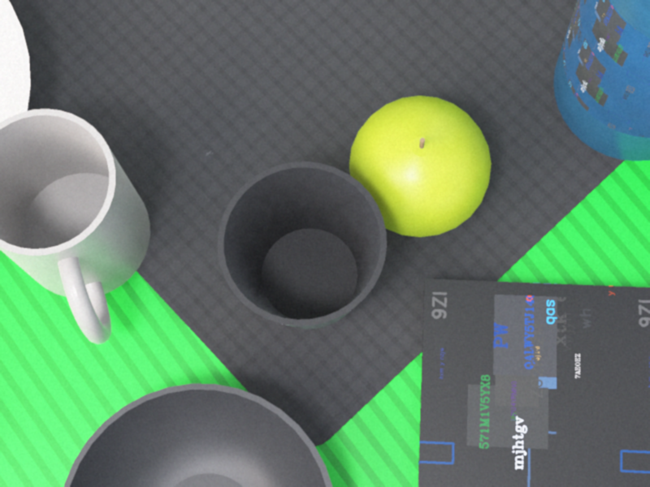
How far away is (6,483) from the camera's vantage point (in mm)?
704

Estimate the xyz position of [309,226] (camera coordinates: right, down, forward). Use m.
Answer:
(-0.008, -0.009, 0.721)

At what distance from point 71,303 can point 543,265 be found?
0.251 metres

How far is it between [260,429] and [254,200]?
0.116 m

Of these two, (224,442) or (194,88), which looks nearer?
(224,442)

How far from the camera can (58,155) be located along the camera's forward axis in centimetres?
70.4

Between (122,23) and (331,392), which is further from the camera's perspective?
(122,23)

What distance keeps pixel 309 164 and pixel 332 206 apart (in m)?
0.040

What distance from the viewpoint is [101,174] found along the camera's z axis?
735 mm

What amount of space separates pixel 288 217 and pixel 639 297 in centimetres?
18.8

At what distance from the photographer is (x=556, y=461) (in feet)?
2.236

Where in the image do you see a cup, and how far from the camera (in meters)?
[302, 244], 0.722 meters

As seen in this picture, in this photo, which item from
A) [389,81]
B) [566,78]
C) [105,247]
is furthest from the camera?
[389,81]

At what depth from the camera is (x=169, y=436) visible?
690 mm

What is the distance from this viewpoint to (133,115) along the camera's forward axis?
2.454 ft

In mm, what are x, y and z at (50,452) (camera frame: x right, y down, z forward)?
(-144, 110, 707)

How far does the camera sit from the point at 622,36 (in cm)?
59.8

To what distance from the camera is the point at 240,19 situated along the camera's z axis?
75.9 cm
